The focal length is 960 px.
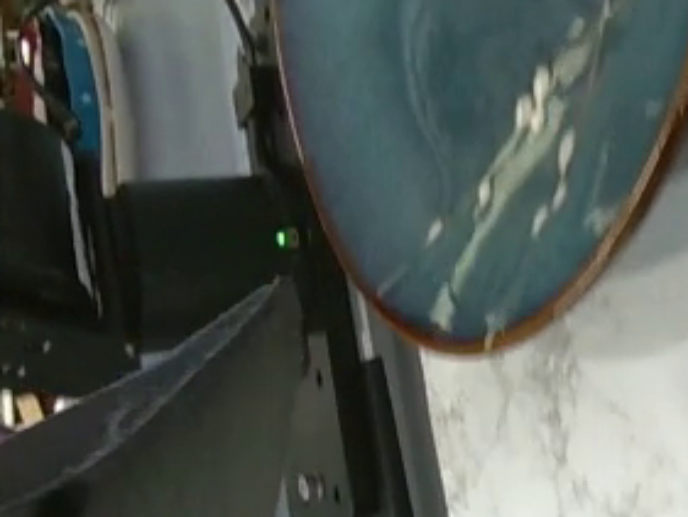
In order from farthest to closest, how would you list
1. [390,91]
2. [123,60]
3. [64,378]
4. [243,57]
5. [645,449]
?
[123,60] > [243,57] > [64,378] > [390,91] > [645,449]

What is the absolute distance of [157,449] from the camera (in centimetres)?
9.4

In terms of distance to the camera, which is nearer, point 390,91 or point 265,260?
point 390,91

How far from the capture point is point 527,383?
229mm

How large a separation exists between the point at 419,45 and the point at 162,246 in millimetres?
134

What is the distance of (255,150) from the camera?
1.291ft

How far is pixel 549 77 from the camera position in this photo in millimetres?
186

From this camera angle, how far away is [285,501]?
1.408ft

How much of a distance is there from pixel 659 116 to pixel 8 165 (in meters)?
0.234

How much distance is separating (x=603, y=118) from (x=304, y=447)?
0.796 ft

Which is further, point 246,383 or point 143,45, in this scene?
point 143,45

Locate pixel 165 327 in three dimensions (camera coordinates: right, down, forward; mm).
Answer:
(-58, 22, 335)

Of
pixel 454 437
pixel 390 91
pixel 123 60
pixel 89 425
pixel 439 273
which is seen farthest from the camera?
pixel 123 60

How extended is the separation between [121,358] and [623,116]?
21.8cm

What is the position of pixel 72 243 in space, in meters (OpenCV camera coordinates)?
(-0.083, -0.005, 0.316)

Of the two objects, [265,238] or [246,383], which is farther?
[265,238]

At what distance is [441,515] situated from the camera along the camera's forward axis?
11.28 inches

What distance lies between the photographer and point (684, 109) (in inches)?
4.65

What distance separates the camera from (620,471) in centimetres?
19.5

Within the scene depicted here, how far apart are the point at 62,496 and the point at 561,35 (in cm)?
13.6

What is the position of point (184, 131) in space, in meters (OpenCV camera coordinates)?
(-0.091, -0.076, 0.581)

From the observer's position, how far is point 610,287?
19.2 centimetres
